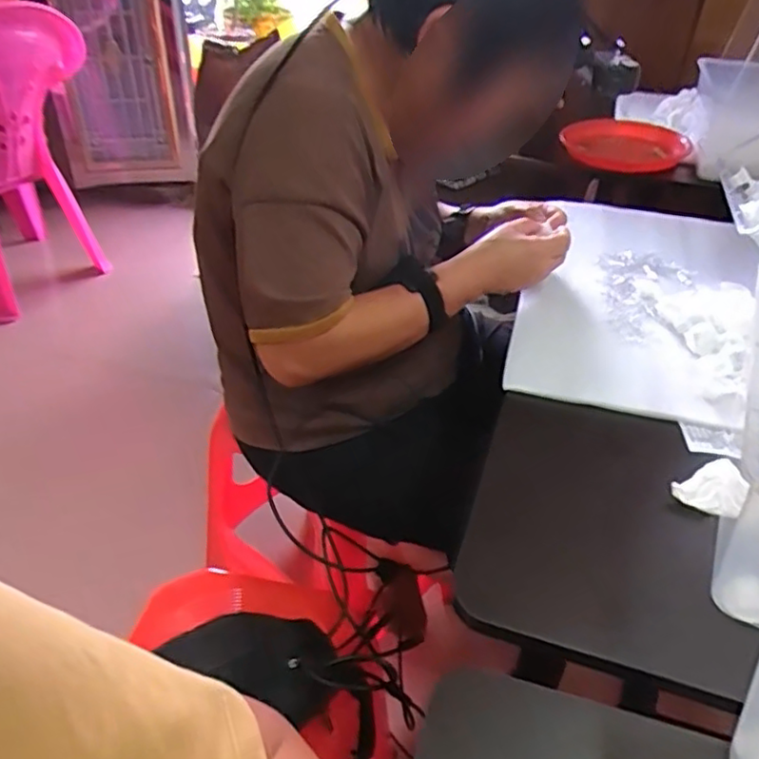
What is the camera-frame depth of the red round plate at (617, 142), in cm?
132.8
